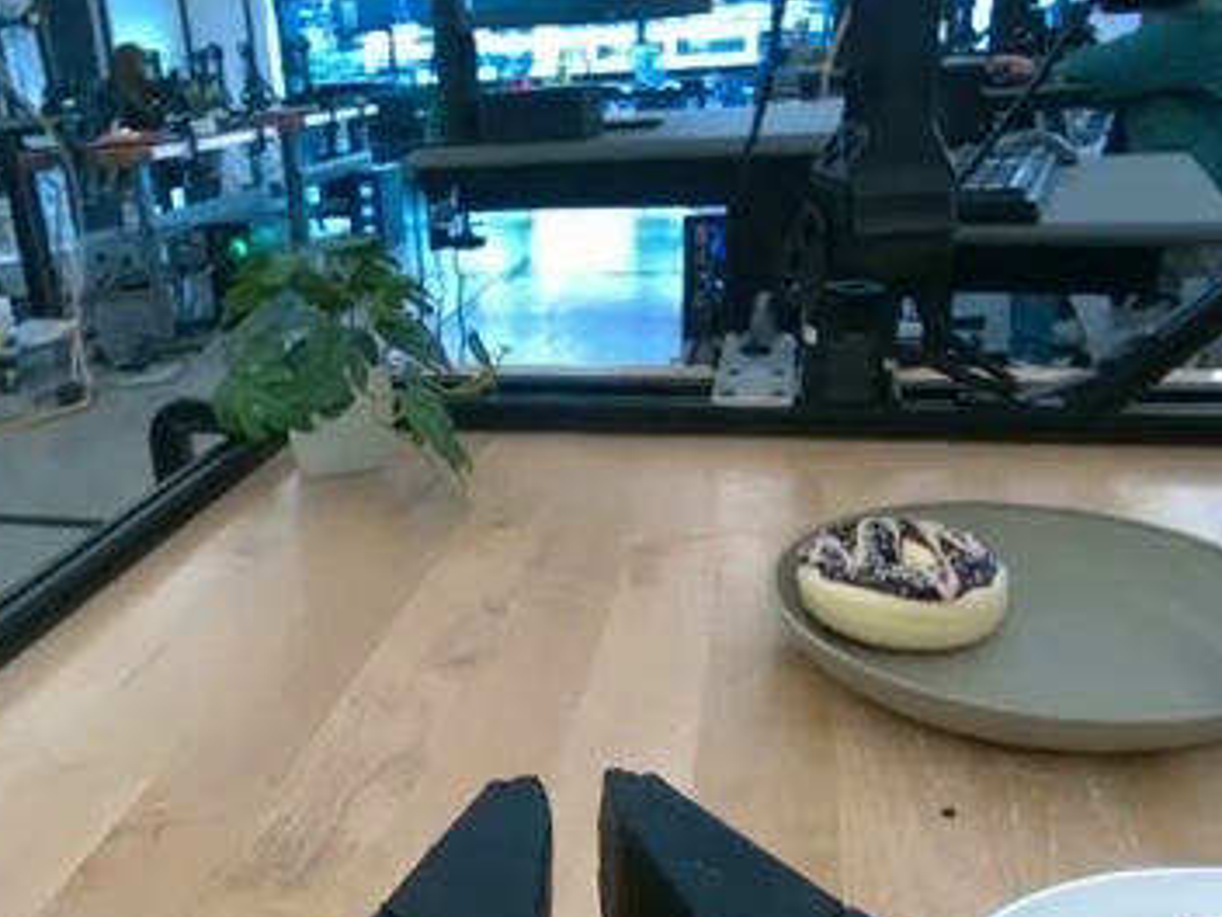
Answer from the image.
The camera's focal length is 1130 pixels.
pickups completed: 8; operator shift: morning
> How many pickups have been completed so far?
8 pickups have been completed so far.
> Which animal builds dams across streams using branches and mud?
Beavers build dams across streams using branches and mud.
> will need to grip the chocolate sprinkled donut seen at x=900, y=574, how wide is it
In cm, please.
7.8
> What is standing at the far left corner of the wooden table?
A potted leafy plant
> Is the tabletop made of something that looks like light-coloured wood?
Yes, the tabletop looks like light-coloured wood.
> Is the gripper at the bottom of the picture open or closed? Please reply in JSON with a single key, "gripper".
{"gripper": "closed"}
